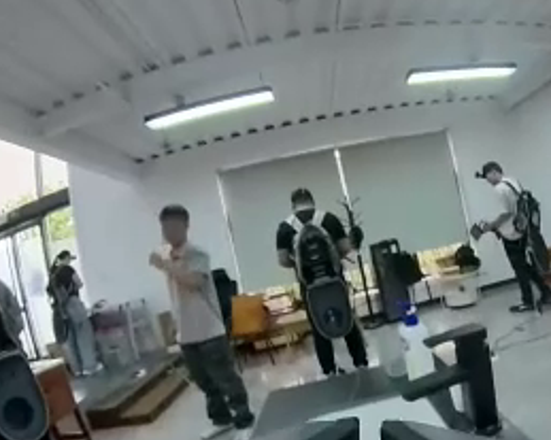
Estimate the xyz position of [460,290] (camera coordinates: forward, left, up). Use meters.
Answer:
(3.575, -2.350, -0.883)

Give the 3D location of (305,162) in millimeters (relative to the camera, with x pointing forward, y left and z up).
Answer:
(4643, -407, 829)

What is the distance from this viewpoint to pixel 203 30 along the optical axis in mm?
2400

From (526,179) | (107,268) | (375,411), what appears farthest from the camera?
(107,268)

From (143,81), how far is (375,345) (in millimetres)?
3326

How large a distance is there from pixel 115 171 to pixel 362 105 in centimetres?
333.3

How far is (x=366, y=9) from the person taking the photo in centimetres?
230.3

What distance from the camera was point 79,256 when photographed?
15.764 feet

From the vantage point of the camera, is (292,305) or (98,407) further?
(292,305)

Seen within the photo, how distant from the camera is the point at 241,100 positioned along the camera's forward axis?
2899mm

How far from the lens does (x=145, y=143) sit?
422.4cm

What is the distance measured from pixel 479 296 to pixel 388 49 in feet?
10.738

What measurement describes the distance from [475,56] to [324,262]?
287.2 cm

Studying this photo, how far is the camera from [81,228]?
484.3 centimetres

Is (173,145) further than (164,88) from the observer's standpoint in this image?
Yes

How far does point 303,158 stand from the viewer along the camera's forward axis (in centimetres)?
465.2

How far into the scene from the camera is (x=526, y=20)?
7.341 feet

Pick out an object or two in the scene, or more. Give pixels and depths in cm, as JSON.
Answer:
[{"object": "faucet", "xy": [469, 375], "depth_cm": 39.4}]
